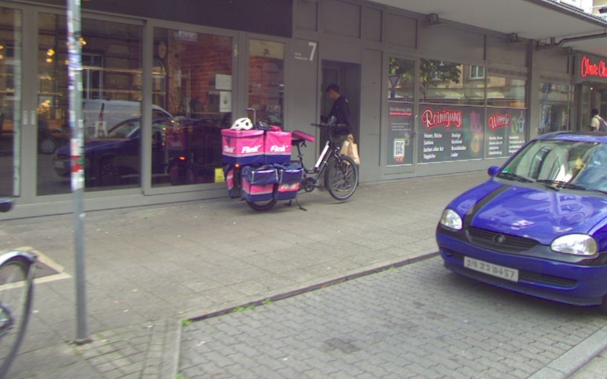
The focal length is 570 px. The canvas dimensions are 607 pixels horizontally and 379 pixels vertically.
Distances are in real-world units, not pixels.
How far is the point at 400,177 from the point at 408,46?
2.55 meters

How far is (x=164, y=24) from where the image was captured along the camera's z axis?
738 cm

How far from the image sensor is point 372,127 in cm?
1083

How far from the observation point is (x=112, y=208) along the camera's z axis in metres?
7.17

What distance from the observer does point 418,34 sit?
11603mm

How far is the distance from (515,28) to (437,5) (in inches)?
150

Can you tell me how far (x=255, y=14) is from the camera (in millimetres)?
8423

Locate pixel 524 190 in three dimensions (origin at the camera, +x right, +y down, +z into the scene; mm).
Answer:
(1996, -3, 5283)

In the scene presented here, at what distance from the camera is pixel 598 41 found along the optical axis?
54.0 ft

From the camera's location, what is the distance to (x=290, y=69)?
29.9 ft

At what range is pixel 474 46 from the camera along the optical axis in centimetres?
1320

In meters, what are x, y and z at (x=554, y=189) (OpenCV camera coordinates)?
(2.21, -0.01, 5.18)

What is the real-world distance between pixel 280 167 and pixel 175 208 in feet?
5.07

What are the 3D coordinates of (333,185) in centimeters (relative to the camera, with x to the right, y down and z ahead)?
(44, -7, 866)

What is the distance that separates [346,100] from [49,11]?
17.1ft

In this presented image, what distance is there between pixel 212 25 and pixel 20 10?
2605mm

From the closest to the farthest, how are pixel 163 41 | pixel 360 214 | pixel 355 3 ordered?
pixel 360 214 → pixel 355 3 → pixel 163 41

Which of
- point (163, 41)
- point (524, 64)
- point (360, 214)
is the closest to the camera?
point (360, 214)

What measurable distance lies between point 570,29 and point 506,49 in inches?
66.9

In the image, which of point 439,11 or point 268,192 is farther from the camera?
point 439,11

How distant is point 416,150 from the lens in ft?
39.1

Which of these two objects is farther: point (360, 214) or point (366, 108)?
point (366, 108)
